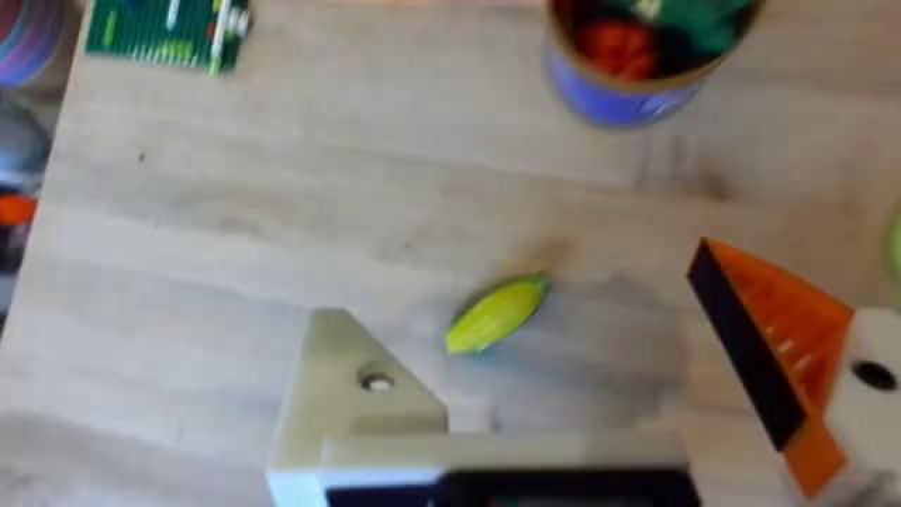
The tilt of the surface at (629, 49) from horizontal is 20°.
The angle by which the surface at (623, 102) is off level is 82°.
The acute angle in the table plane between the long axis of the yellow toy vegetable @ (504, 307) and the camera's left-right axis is 36°.
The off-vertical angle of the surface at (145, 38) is 85°.
